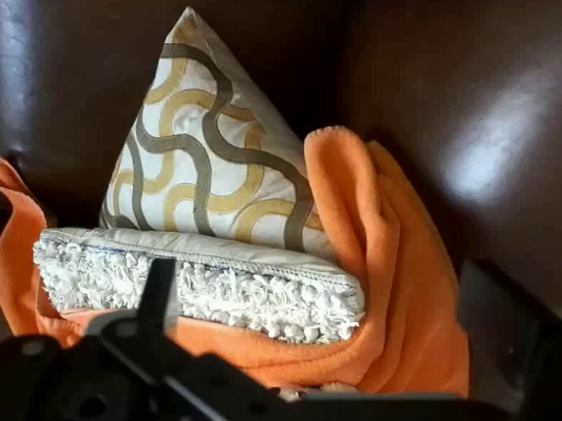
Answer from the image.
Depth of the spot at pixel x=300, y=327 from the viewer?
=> 524 mm
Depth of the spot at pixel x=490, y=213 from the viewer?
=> 560 mm
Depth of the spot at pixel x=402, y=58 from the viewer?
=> 648 mm
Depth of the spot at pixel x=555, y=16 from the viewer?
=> 526 mm
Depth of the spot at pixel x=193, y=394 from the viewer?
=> 86 mm
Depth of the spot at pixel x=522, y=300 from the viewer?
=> 137 mm
